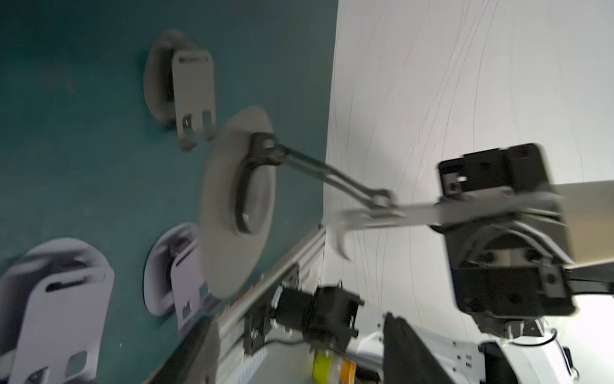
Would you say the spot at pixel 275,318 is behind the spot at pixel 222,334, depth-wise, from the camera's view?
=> yes
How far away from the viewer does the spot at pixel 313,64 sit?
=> approximately 60.0 centimetres
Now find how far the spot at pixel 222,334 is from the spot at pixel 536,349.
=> approximately 37.8 centimetres
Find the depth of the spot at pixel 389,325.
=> approximately 9.7 centimetres
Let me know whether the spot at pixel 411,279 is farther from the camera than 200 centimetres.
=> no
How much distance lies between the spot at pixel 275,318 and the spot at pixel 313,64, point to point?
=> approximately 43.9 centimetres
